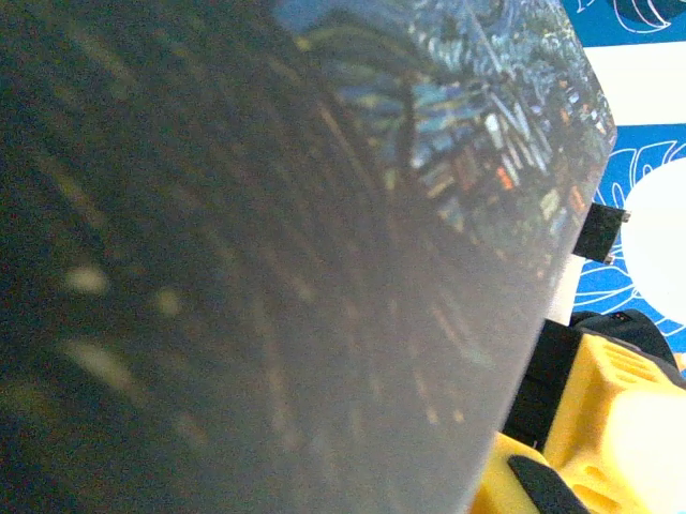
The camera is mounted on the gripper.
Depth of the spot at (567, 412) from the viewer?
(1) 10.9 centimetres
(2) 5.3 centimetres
1
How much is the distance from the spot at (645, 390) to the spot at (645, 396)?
0.3 centimetres
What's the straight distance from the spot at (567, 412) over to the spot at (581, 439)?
2.0 centimetres
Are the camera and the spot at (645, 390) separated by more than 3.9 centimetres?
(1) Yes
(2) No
1
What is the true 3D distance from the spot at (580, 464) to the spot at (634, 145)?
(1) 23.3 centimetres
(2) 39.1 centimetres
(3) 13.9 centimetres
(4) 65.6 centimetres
4
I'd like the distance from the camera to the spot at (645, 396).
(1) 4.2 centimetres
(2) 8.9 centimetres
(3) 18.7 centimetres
2
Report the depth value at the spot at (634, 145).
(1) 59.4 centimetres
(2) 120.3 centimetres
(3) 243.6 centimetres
1
